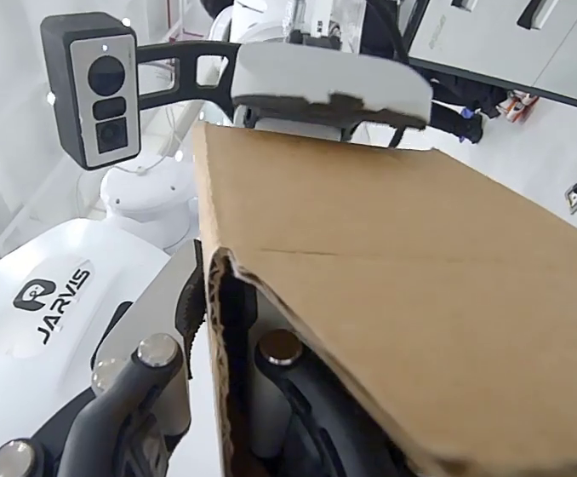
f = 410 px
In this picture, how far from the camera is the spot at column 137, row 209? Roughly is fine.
487 mm
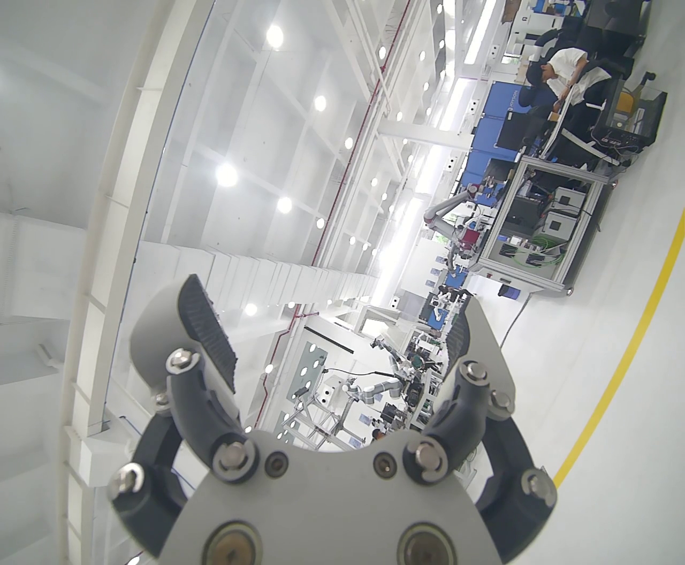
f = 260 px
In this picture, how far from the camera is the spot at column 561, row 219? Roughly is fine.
2441 mm
